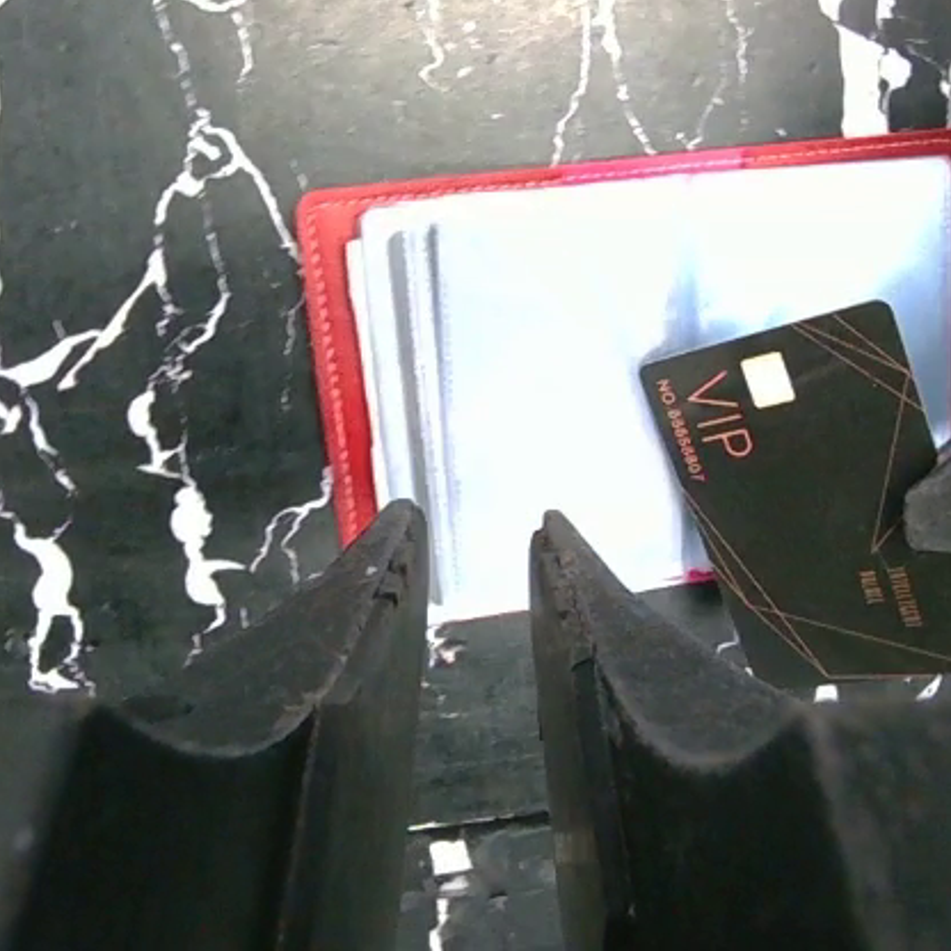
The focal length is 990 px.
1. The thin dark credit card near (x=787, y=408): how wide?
About 4.5 centimetres
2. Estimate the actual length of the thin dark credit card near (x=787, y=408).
About 8.0 centimetres
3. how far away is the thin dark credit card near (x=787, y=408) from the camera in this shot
About 20.6 centimetres
